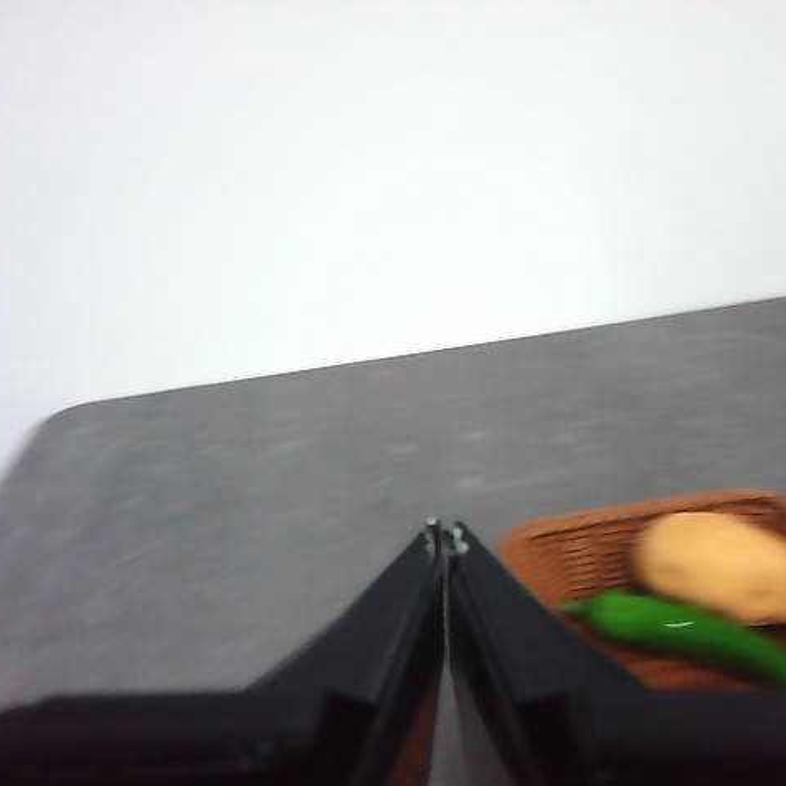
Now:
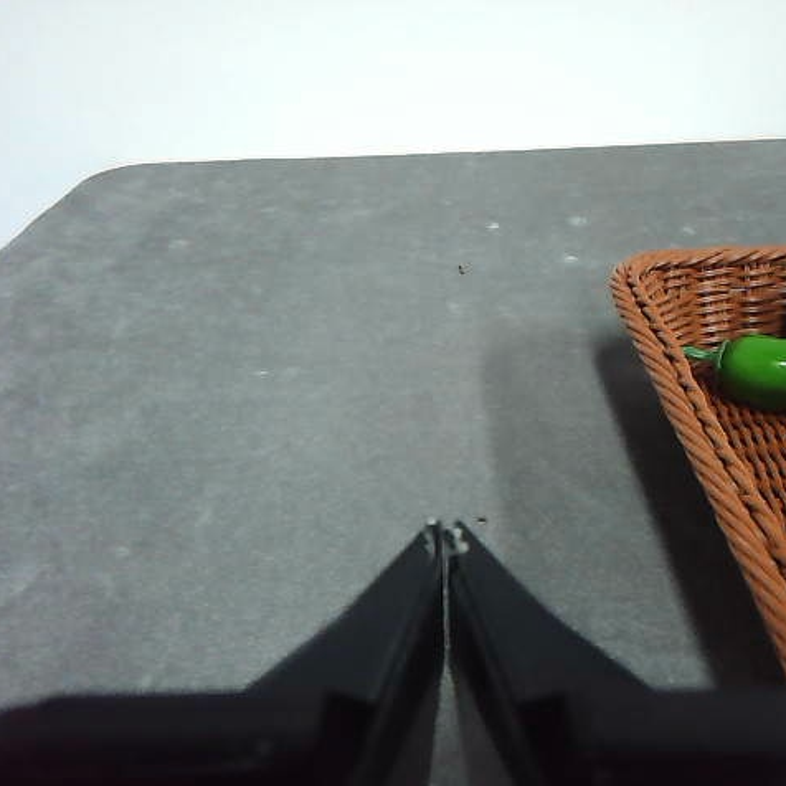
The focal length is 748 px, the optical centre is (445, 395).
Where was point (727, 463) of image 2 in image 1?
hidden
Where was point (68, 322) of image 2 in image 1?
[47, 612]
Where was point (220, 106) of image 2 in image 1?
[153, 349]
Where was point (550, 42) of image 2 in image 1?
[435, 269]
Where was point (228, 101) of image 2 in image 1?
[161, 344]
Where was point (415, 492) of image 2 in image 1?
hidden
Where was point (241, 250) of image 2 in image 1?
[190, 504]
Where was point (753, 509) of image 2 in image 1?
out of view
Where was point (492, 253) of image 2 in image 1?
[407, 482]
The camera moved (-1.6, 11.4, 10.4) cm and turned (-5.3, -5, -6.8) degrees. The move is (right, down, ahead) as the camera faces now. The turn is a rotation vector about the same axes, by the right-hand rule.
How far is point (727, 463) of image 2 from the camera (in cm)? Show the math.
In image 1: hidden, so can't triangulate
Depth by eye ≈ 23.8 cm
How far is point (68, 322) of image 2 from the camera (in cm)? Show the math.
In image 1: (47, 612)
Lens distortion: small
With the camera's turn undone = (47, 612) rotated by (5.3, 5, 6.8) degrees = (116, 490)
Shift in y = 490 − 322 = 168 px
Pixels from centre = 490 − 395 = 95 px
Depth = (focal length × move down − pixels from centre × move ahead) / shift = (748 × 11.4 − 95 × 10.4) / 168 = (8527.2 − 988) / 168 = 7539.2 / 168 = 44.9 cm
